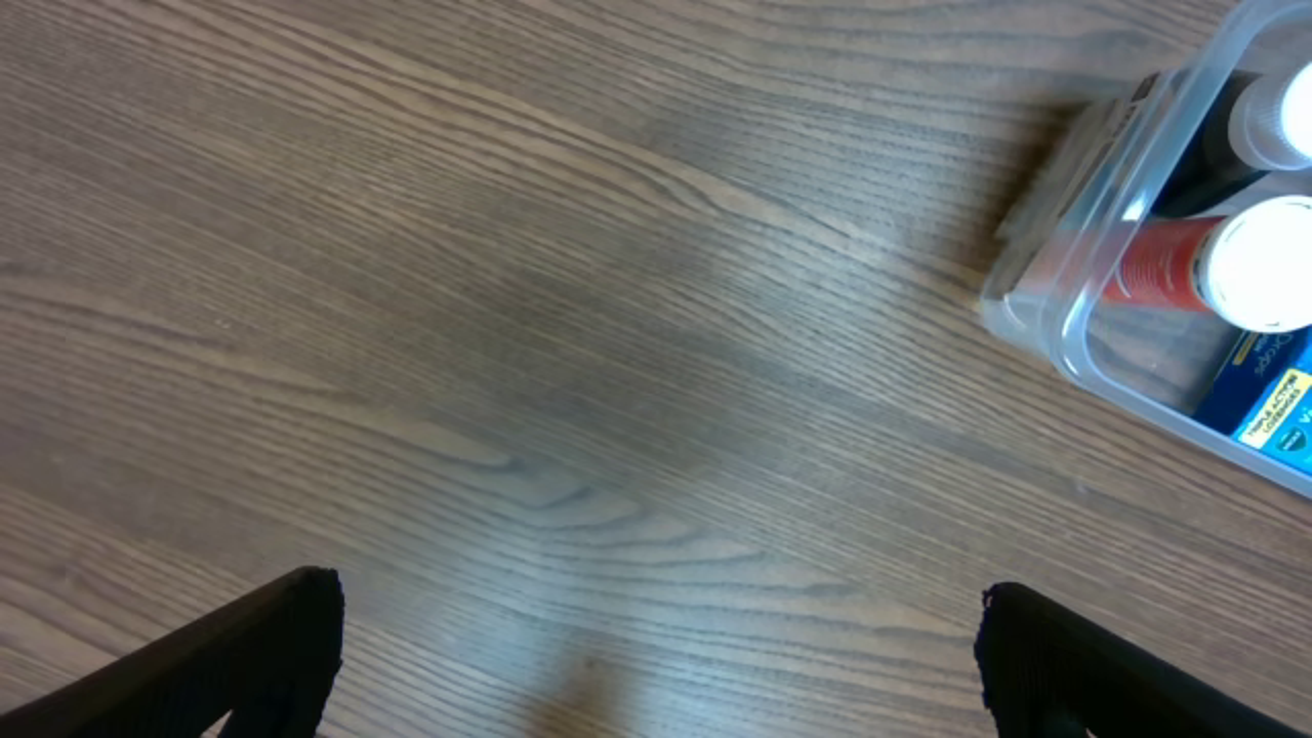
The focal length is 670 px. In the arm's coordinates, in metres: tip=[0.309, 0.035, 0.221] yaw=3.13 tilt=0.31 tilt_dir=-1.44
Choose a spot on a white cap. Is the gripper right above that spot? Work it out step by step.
White cap: at (1274, 105)
Spot straight below the gripper: (678, 371)
Error right in the picture ≈ 0.171 m
Error up in the picture ≈ 0.096 m
Picture right, in the arm's axes = (cos(yaw), sin(yaw)) = (cos(3.13), sin(3.13)) = (-1.000, 0.012)
Picture up, in the arm's axes = (-sin(yaw), cos(yaw)) = (-0.012, -1.000)
Move = error right * picture right + error up * picture up = 0.171 * (-1.000, 0.012) + 0.096 * (-0.012, -1.000) = (-0.172, -0.094) m
Target = tip + move = (0.309, 0.035) + (-0.172, -0.094) = (0.137, -0.059) m
Distance to move = sqrt((-0.172)^2 + (-0.094)^2) = 0.196 m
Lined up (within 0.02 m)? 0.196 >= 0.02, so no
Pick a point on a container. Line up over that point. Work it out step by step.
Container: at (1140, 351)
Spot straight below the gripper: (678, 371)
Error right in the picture ≈ 0.217 m
Error up in the picture ≈ 0.014 m
Picture right, in the arm's axes = (cos(yaw), sin(yaw)) = (cos(3.13), sin(3.13)) = (-1.000, 0.012)
Picture up, in the arm's axes = (-sin(yaw), cos(yaw)) = (-0.012, -1.000)
Move = error right * picture right + error up * picture up = 0.217 * (-1.000, 0.012) + 0.014 * (-0.012, -1.000) = (-0.217, -0.011) m
Target = tip + move = (0.309, 0.035) + (-0.217, -0.011) = (0.092, 0.024) m
Distance to move = sqrt((-0.217)^2 + (-0.011)^2) = 0.217 m
Lined up to begin with (within 0.02 m)? 0.217 >= 0.02, so no
